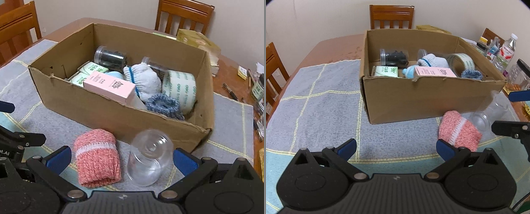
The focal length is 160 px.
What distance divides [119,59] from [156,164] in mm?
270

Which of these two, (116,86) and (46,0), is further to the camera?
(46,0)

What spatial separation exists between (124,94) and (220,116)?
0.237m

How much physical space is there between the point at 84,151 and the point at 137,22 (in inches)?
47.11

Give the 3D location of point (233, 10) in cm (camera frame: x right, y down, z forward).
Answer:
(69.5, -65.9, 76.0)

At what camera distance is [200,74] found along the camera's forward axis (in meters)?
0.321

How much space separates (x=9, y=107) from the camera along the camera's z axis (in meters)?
0.215

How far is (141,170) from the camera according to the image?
0.564 feet

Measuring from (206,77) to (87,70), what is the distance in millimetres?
256

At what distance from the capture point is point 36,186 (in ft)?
0.170

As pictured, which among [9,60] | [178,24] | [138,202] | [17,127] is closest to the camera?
[138,202]

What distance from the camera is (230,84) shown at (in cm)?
42.4

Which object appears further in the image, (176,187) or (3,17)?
(3,17)

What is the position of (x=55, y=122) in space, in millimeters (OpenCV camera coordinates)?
(-146, 28, 278)

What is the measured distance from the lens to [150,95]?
12.08 inches

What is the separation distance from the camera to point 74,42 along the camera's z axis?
31.4 centimetres

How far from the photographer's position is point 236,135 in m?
0.296

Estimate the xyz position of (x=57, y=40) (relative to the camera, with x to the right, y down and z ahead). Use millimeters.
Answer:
(-273, -248, 501)

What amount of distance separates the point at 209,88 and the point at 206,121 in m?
0.061

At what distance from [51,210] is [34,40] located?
2372 millimetres

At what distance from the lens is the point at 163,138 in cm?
17.5

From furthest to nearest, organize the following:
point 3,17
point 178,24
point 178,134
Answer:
1. point 178,24
2. point 3,17
3. point 178,134
